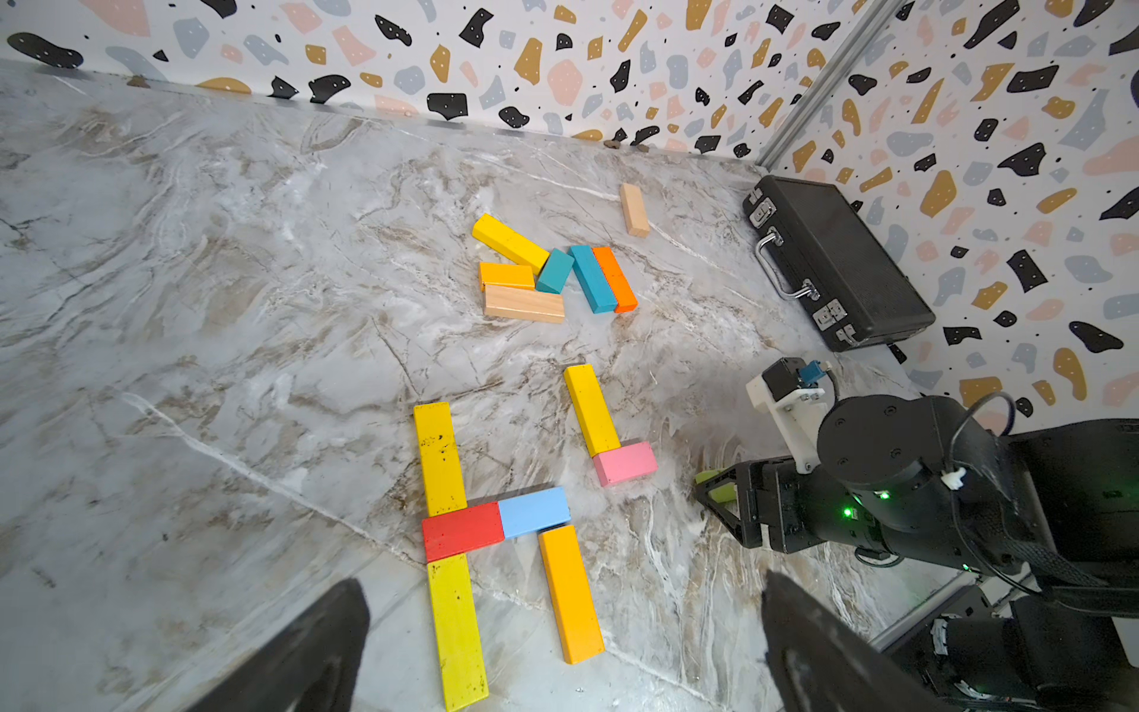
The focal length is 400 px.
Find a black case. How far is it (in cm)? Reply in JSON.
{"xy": [864, 305], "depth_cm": 57.1}
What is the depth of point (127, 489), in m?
0.269
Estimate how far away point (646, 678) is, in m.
0.321
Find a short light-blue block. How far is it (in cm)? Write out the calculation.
Position in the image: (531, 512)
Edge pixels: (501, 520), (567, 504)
Span in pixels = sqrt((567 - 501)^2 + (520 - 504)^2) = 68 px
Real span ≈ 5.8 cm
Depth = focal length * real span / span in pixels = 400 * 5.8 / 68 = 34.1 cm
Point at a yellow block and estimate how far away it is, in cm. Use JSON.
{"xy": [579, 629], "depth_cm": 30.8}
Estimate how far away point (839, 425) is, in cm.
25.2
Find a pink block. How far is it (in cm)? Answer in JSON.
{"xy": [626, 463], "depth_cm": 38.7}
